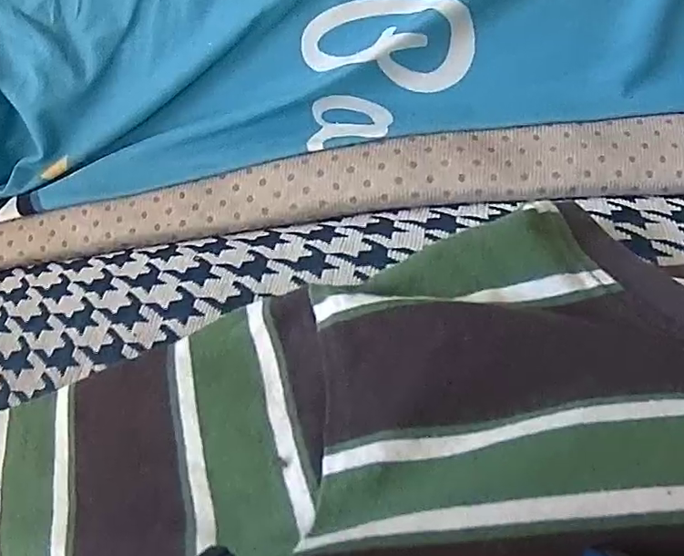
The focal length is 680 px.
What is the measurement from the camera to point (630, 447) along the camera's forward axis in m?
0.164

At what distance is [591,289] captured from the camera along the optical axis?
8.12 inches

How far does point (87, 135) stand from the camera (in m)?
0.329

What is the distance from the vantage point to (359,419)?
0.193 meters

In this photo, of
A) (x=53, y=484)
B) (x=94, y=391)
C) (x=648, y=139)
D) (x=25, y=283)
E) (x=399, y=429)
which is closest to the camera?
(x=399, y=429)

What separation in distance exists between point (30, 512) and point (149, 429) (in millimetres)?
51

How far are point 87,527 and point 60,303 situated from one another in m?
0.130

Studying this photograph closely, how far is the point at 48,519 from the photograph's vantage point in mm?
199

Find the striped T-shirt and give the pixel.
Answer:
[668, 445]

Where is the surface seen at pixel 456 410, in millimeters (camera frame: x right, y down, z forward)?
(32, 37, 185)

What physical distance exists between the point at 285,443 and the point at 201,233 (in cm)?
13.9

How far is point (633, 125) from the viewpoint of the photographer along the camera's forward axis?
0.273m

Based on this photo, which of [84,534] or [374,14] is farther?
[374,14]

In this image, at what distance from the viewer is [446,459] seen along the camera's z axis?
175mm

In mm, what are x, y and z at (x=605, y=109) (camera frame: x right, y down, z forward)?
(113, -78, 280)

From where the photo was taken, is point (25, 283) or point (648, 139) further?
point (25, 283)

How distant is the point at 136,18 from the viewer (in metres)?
0.308

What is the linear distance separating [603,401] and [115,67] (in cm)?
27.3
